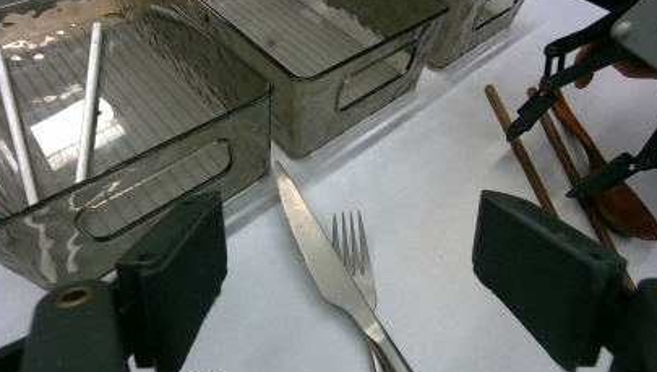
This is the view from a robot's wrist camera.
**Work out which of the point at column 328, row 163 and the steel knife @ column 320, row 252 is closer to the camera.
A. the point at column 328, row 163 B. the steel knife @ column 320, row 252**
B

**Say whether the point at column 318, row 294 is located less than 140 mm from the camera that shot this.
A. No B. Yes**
A

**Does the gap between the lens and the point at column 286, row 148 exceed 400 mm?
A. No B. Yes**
A

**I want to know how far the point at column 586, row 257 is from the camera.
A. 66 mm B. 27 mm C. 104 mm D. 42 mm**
A

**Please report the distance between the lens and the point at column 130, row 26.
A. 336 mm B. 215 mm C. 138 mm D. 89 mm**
A

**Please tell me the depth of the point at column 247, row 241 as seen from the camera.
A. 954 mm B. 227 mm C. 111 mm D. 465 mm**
B

